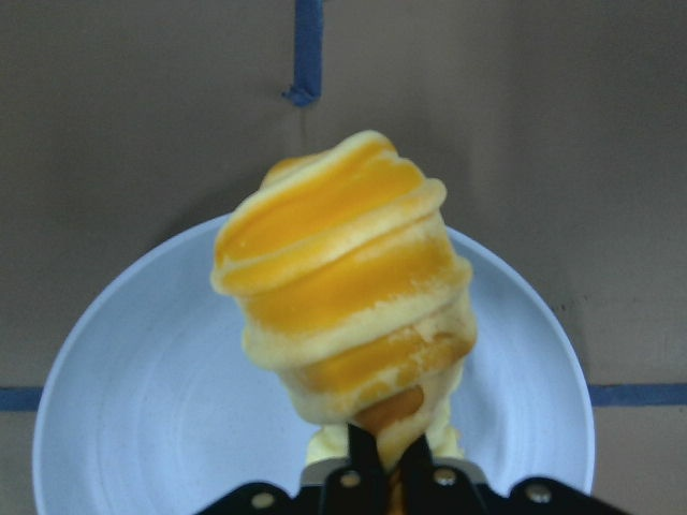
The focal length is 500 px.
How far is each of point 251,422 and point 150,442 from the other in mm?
39

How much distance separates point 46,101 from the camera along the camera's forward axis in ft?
0.575

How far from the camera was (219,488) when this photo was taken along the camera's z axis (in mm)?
197

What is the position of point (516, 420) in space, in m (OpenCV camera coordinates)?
(0.065, 0.065, 0.194)

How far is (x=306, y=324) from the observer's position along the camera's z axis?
0.397ft

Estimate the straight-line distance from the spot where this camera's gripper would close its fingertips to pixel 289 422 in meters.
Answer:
0.050

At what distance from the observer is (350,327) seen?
12.0cm

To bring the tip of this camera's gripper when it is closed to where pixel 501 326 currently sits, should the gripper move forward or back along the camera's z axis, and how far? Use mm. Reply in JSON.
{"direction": "forward", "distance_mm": 27}

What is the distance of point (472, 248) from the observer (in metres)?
0.182

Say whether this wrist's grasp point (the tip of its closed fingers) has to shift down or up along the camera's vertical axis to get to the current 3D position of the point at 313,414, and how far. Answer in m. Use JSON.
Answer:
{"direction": "up", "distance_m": 0.018}

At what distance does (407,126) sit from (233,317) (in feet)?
0.318

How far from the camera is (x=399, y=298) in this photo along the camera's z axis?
12.1 cm

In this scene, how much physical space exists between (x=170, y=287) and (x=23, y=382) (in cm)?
7.8

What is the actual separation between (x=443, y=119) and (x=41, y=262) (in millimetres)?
159

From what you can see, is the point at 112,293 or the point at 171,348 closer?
the point at 112,293

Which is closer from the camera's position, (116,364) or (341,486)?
(341,486)

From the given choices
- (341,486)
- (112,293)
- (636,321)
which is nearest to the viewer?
(341,486)

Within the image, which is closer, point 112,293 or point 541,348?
point 112,293

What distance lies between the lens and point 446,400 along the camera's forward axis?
0.435 ft

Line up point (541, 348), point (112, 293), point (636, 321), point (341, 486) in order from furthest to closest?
point (636, 321) > point (541, 348) > point (112, 293) > point (341, 486)

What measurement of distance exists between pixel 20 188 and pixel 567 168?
204 millimetres

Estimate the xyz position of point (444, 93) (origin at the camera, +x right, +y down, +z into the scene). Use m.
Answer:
(0.035, -0.060, 0.185)

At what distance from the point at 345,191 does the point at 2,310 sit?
0.488 ft

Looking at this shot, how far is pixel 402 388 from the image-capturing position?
12.3 centimetres

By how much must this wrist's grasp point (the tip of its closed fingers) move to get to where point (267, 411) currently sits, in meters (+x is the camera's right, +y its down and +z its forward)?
(-0.043, 0.001, 0.034)

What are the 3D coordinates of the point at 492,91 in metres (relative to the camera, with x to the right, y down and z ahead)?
(0.053, -0.061, 0.186)

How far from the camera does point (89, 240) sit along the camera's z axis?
184 mm
